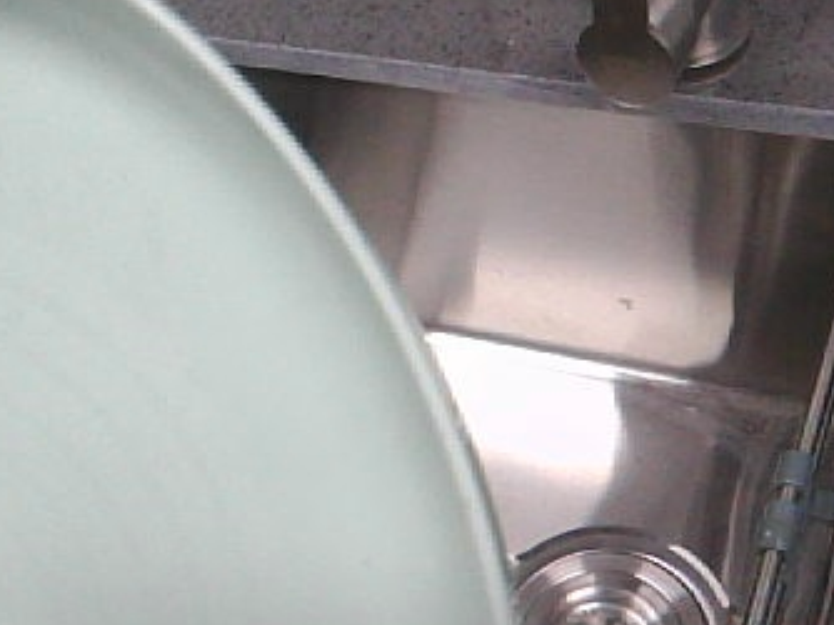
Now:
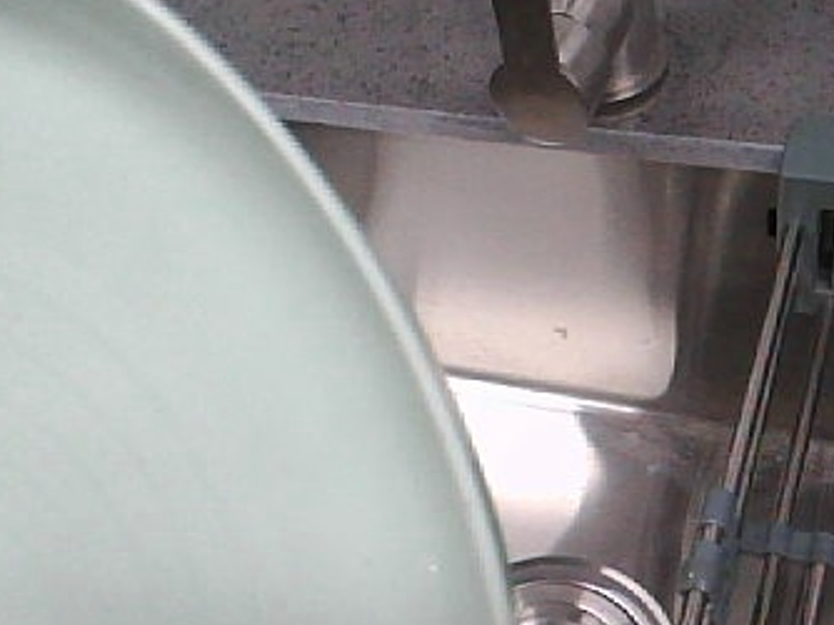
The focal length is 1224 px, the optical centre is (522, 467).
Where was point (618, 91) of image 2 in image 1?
[701, 57]
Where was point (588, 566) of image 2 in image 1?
[644, 536]
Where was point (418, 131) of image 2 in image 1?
[496, 95]
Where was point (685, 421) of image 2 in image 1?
[744, 395]
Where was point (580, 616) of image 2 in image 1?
[636, 585]
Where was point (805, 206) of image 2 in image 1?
out of view
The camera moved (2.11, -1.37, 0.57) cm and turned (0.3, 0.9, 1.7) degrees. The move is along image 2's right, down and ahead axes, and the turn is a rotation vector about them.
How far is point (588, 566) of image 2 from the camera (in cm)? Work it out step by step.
Match in image 1: (644, 536)
Lens distortion: small
Without the rotation = (644, 536) rotated by (-0.3, -0.9, -1.7) degrees = (627, 539)
Shift in x = 627 - 588 = 39 px
Pixels from centre = 627 - 522 = 105 px
Depth = (focal length · move right - pixels from centre · move ahead) / shift = (1224 · 2.11 - 105 · 0.57) / 39 = (2582.64 - 59.85) / 39 = 2522.79 / 39 = 64.7 cm
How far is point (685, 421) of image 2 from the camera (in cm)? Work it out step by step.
Match in image 1: (744, 395)
Lens distortion: small
Without the rotation = (744, 395) rotated by (-0.3, -0.9, -1.7) degrees = (722, 395)
Shift in x = 722 - 685 = 37 px
Pixels from centre = 722 - 522 = 200 px
Depth = (focal length · move right - pixels from centre · move ahead) / shift = (1224 · 2.11 - 200 · 0.57) / 37 = (2582.64 - 114) / 37 = 2468.64 / 37 = 66.7 cm
